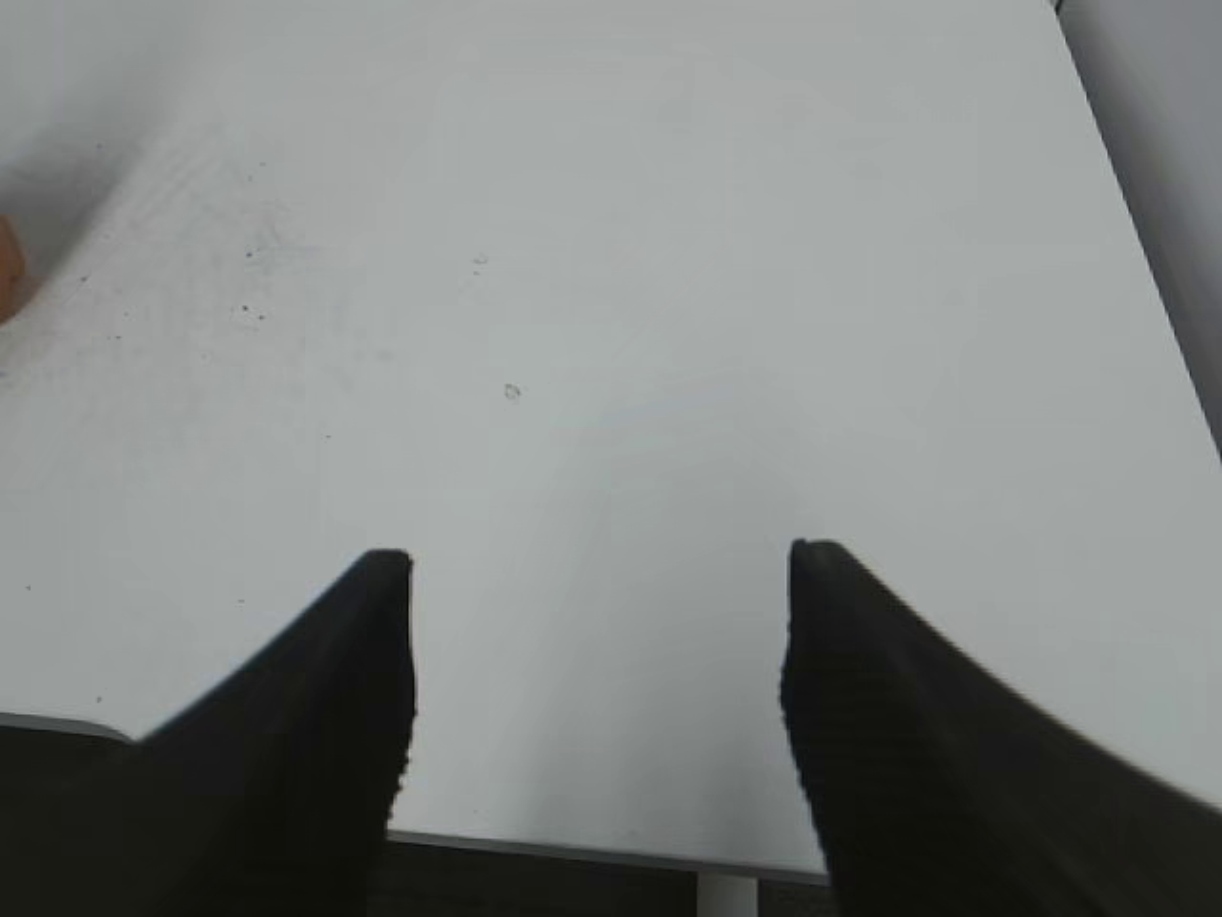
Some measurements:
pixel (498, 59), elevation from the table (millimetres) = 0
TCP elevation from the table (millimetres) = 214
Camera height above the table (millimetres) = 327
